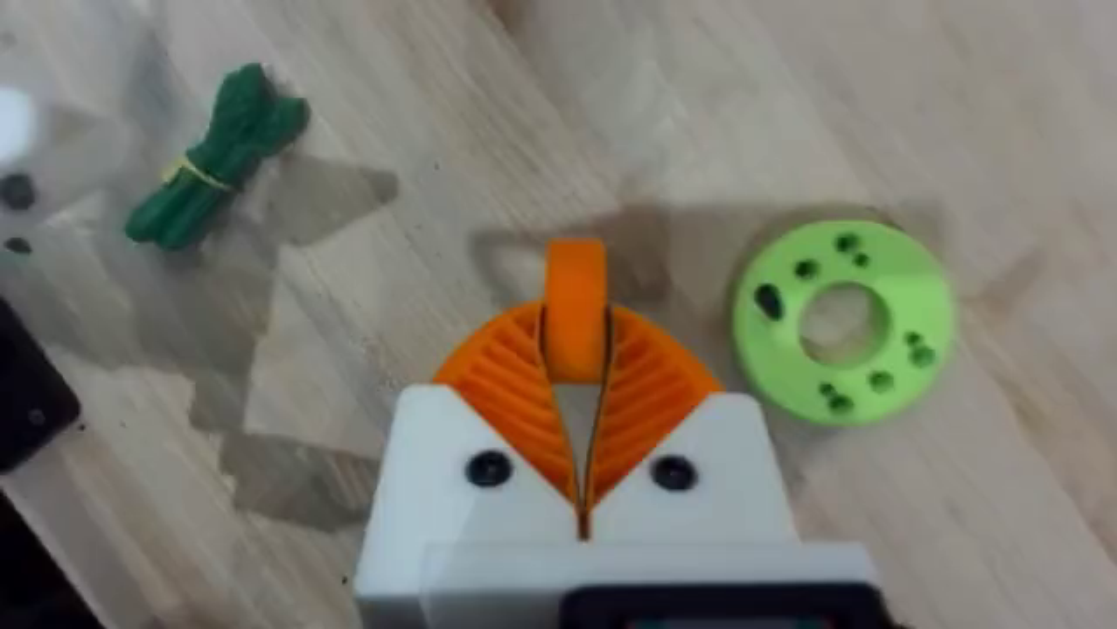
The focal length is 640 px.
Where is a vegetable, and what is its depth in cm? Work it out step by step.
Location: (217, 152)
Opposite edges: (154, 242), (276, 89)
Span in the image = √((276 − 154)² + (242 − 89)²) = 196 px
True span ≈ 9.1 cm
Distance from the camera = focal length × true span ÷ span in the image = 640 × 9.1 ÷ 196 = 29.7 cm
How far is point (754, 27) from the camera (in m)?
0.275
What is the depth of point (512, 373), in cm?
17.2
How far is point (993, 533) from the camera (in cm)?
29.0
